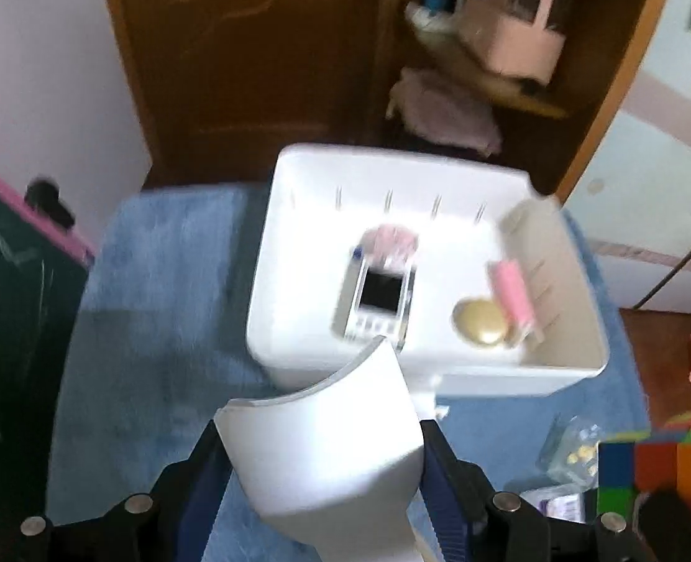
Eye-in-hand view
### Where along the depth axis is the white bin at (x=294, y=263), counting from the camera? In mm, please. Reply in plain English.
407 mm from the camera.

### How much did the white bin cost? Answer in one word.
Unknown

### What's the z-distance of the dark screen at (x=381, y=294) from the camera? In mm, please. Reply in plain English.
Looks like 364 mm.

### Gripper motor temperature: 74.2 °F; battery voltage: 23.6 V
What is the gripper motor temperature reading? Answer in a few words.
74.2 °F

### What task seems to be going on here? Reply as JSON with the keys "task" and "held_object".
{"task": "moving a held object at or near a bin, perhaps to put it in or take it out", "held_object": "smooth white curved object"}

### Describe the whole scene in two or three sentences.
A white plastic bin sits on a blue cloth-covered surface, holding a small white device with a dark screen, a pink item and a rounded yellowish object. Behind it is dark brown wooden furniture with a few things on its shelves. The gripper's black jaws are at the bottom of the view, with a smooth white object between them.

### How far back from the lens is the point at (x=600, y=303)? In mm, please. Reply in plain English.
The depth is 419 mm.

